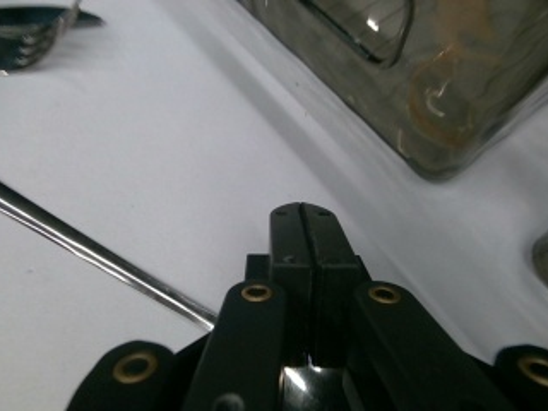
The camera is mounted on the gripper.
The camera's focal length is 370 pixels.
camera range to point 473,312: 12 centimeters
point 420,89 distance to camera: 11 centimeters
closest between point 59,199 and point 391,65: Point 391,65
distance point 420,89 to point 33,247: 14 centimeters
